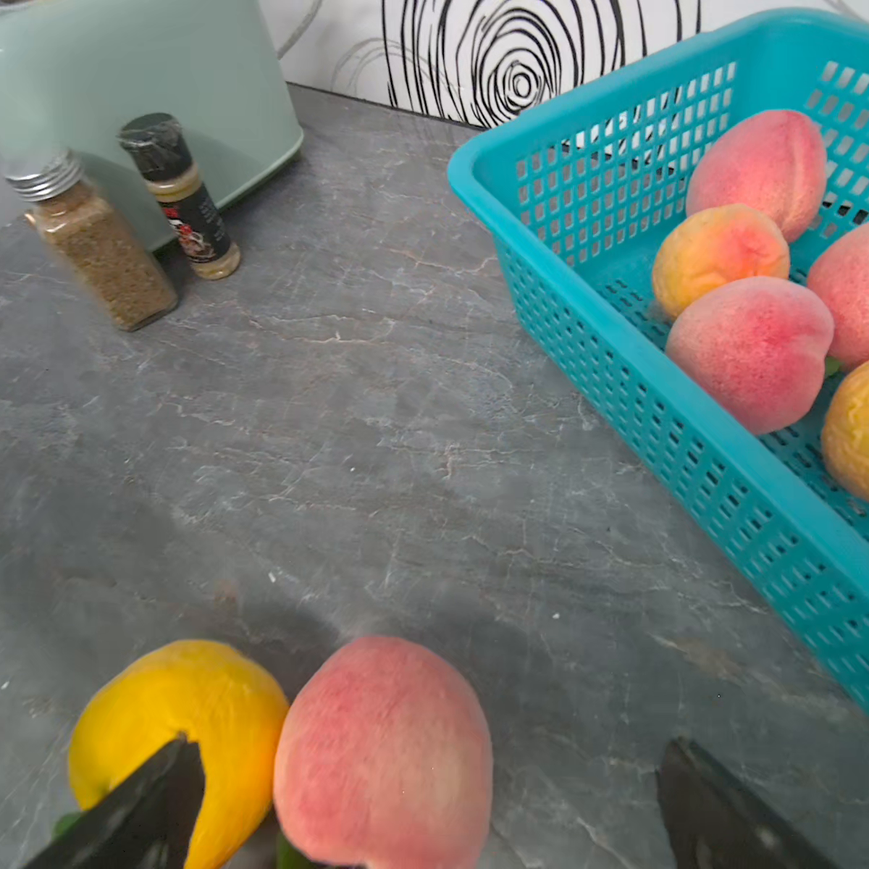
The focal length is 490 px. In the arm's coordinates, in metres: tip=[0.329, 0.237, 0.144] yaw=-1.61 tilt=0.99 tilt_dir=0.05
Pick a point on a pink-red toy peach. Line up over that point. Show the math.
Pink-red toy peach: pixel (381, 744)
Where the gripper would land: (467, 718)
Offset right in the picture ≈ -0.027 m
Offset up in the picture ≈ -0.007 m
Picture right, in the arm's axes = (cos(yaw), sin(yaw)) = (cos(-1.61), sin(-1.61)) = (-0.039, -0.999)
Picture up, in the arm's axes = (-sin(yaw), cos(yaw)) = (0.999, -0.039)
Move = offset right · picture right + offset up · picture up = -0.027 · (-0.039, -0.999) + (-0.007) · (0.999, -0.039) = (-0.006, 0.027) m
Goal = tip + move = (0.329, 0.237) + (-0.006, 0.027) = (0.323, 0.264) m
Length of the move = √((-0.006)² + 0.027²) = 0.028 m
Lined up before the move (within 0.02 m)? 0.028 ≥ 0.02, so no
